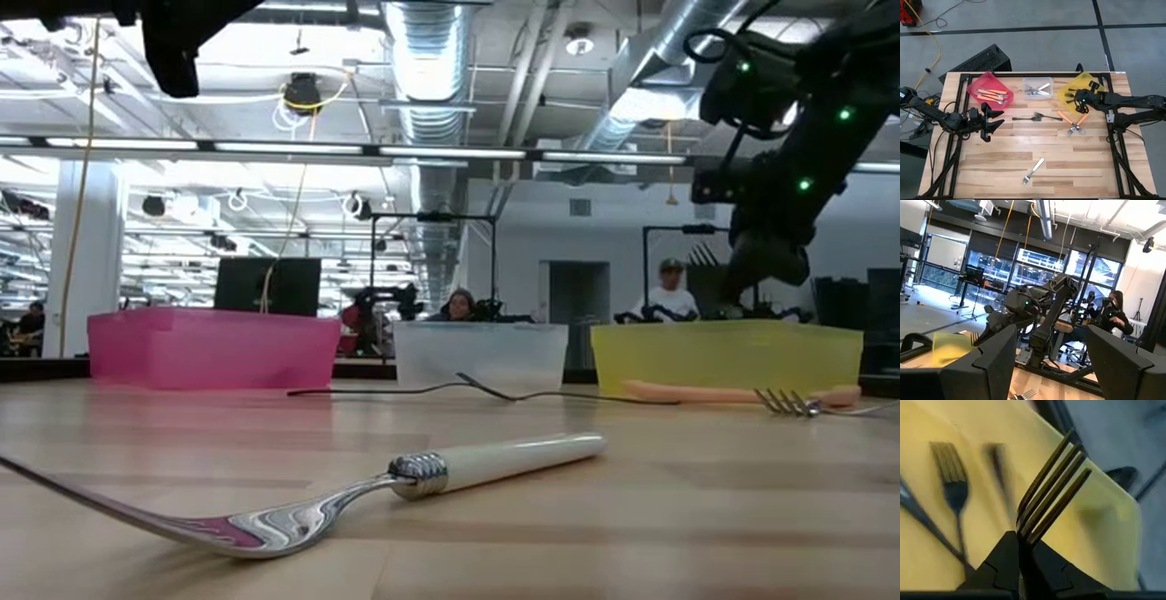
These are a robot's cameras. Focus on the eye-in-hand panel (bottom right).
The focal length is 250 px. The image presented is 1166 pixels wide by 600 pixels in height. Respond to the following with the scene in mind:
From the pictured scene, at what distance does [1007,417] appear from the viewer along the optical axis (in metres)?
0.25

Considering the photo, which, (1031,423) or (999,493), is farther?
(1031,423)

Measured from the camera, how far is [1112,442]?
84.85 inches

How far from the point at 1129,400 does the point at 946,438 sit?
2683mm

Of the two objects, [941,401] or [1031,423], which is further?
[1031,423]

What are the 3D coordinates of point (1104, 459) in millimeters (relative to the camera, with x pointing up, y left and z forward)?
(319, -549, 2015)

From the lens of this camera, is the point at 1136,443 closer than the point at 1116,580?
No

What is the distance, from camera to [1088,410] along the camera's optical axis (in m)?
2.00

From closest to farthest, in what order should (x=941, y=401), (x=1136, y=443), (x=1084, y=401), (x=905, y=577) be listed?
(x=905, y=577) → (x=941, y=401) → (x=1084, y=401) → (x=1136, y=443)

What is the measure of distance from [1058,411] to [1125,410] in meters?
2.40

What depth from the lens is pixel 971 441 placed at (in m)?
0.21

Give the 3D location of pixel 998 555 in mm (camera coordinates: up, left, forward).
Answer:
(-18, 11, 79)

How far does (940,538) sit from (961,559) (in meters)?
0.02

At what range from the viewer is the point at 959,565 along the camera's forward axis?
0.19 m

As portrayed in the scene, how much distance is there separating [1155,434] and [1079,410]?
1246 millimetres

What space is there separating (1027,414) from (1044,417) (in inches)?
0.80

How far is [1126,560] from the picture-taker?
0.820ft

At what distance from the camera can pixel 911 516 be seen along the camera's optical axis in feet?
0.55

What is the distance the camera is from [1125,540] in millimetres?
251

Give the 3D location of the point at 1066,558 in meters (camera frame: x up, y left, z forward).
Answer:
(-0.061, -0.034, 0.265)

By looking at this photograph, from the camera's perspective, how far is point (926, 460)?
0.604ft

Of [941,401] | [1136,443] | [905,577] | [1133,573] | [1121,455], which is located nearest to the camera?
[905,577]

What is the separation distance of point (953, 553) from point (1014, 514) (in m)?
0.07
